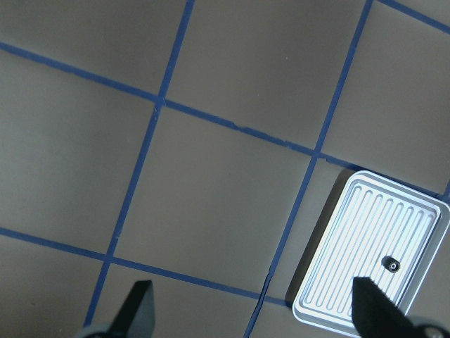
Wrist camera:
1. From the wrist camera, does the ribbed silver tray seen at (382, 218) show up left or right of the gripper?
right
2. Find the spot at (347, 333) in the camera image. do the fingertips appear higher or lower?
higher
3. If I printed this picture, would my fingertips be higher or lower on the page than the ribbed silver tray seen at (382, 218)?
lower
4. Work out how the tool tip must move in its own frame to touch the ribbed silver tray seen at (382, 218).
right: 234 mm, then down: 53 mm, then forward: 351 mm
